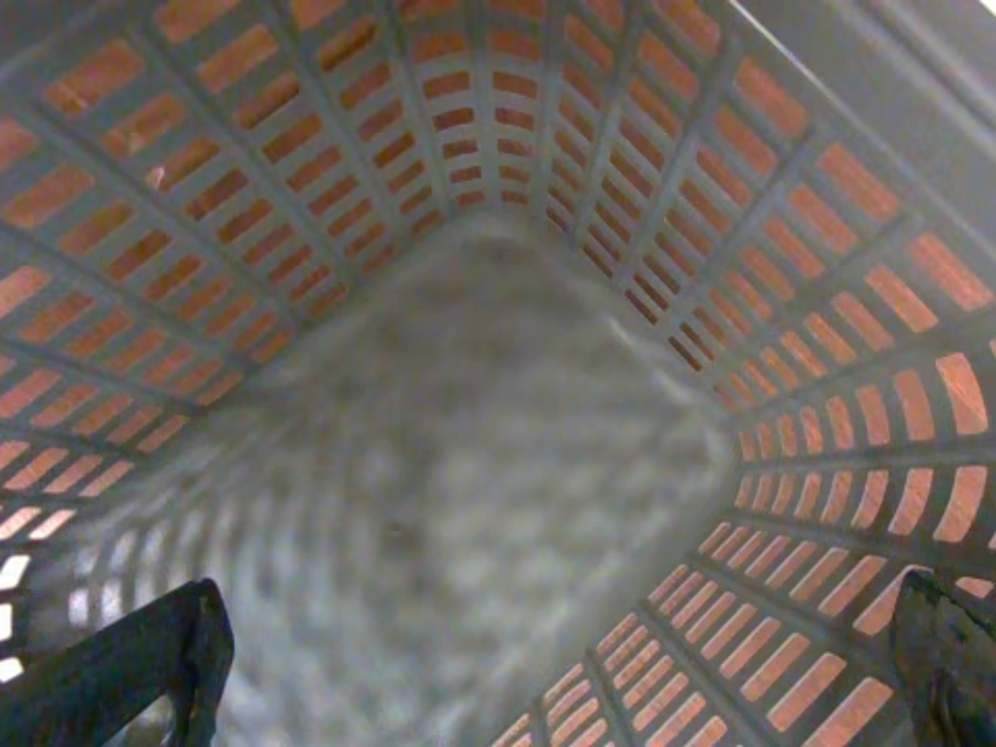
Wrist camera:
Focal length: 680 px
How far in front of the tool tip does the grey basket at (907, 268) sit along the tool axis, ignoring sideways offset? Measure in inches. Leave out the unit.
5
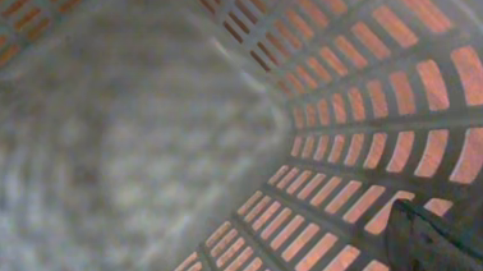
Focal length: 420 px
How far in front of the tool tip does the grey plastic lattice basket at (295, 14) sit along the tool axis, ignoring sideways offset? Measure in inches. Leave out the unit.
8
